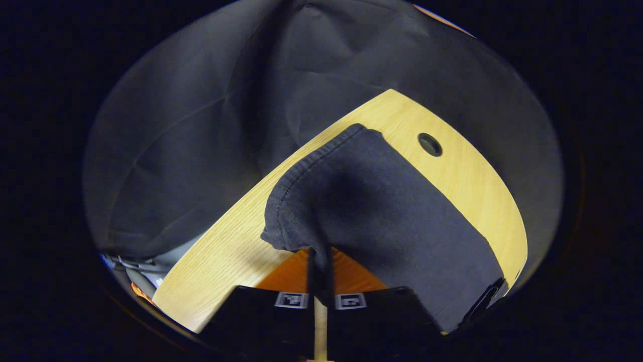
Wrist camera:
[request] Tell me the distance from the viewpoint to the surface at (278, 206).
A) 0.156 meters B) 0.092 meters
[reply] A
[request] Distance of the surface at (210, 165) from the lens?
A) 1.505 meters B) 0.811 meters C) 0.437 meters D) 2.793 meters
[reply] C
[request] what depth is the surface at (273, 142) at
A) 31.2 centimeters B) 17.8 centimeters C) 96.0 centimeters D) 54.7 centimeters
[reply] D
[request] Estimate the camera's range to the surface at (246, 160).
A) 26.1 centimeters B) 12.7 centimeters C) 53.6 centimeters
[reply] C
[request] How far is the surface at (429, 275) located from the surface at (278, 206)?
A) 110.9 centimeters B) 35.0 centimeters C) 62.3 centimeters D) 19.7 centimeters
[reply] D
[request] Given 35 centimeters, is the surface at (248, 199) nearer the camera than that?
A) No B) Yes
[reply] B
